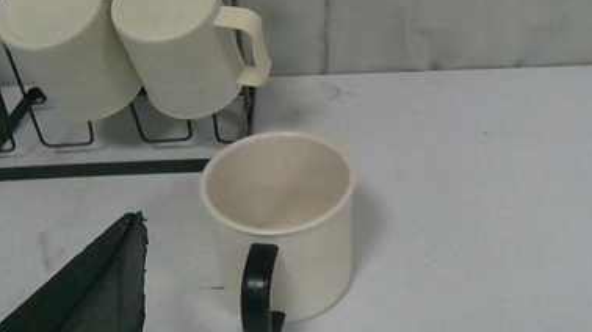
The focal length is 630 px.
(1) The cup near (277, 187): how wide?
Solution: about 3 in
(2) How far apart are the cup near (277, 187) and the small white mug near (173, 21) in real space, point to point?
Solution: about 5 in
(3) Can you estimate how long the cup near (277, 187) is?
Solution: about 5 in
